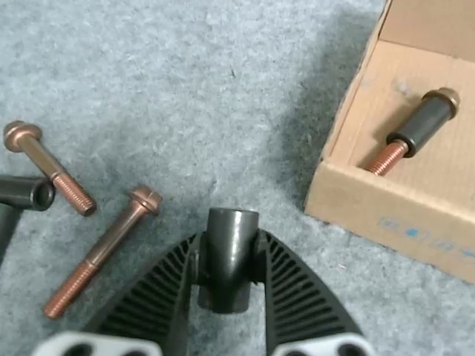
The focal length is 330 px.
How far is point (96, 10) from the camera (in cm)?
26.3
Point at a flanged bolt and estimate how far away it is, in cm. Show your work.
Location: (438, 107)
Edge pixels: (403, 123), (424, 144)
Span in pixels = sqrt((424 - 403)**2 + (144 - 123)**2) = 30 px
True span ~ 1.5 cm
Depth = focal length * true span / span in pixels = 330 * 1.5 / 30 = 16.5 cm
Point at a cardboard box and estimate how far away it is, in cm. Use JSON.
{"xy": [416, 211], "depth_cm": 12.7}
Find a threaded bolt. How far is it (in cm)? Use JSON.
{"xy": [22, 136], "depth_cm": 19.3}
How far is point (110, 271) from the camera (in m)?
0.165
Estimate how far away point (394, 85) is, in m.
0.212
